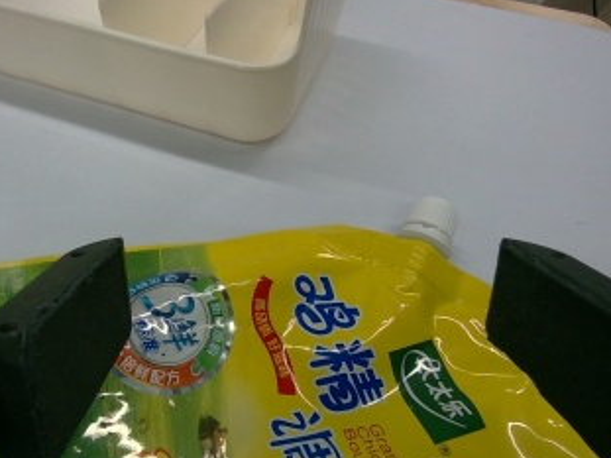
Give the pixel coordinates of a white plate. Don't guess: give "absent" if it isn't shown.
absent
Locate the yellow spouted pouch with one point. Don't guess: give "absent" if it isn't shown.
(329, 356)
